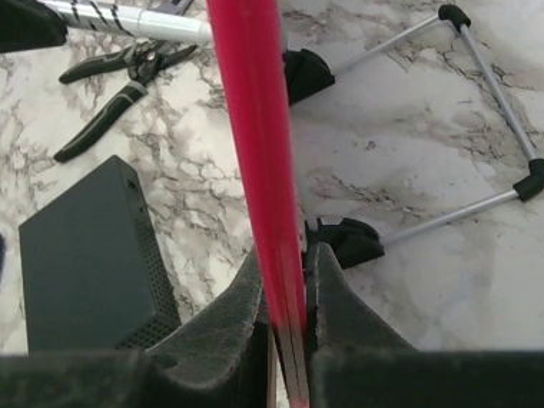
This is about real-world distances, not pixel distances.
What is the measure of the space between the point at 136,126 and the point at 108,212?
10.9cm

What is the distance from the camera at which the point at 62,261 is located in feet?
1.368

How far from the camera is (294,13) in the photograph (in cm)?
46.6

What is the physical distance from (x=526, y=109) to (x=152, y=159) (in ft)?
0.943

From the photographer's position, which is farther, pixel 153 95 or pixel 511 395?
pixel 153 95

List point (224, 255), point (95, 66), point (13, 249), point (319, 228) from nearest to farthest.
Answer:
point (319, 228) < point (224, 255) < point (13, 249) < point (95, 66)

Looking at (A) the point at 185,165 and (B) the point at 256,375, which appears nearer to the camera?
(B) the point at 256,375

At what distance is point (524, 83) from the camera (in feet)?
1.051

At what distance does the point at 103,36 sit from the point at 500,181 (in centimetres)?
47.1

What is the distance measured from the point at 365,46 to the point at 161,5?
0.897ft

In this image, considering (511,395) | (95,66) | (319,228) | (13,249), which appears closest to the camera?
(511,395)

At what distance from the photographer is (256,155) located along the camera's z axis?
6.2 cm

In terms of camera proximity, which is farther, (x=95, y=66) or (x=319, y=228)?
(x=95, y=66)

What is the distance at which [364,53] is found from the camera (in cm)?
39.7

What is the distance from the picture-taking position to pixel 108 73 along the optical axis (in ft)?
1.861

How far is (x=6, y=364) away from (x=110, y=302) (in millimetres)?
349

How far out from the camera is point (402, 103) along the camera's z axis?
0.360 meters

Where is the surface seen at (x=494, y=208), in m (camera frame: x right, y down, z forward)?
(0.120, 0.002, 0.293)

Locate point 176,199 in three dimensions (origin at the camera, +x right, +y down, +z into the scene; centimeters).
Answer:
(-7.0, -0.4, 42.4)

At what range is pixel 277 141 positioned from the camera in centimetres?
6.1

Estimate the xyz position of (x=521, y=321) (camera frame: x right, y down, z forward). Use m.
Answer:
(0.119, 0.056, 0.259)

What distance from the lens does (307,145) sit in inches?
15.13

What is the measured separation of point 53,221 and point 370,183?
250mm
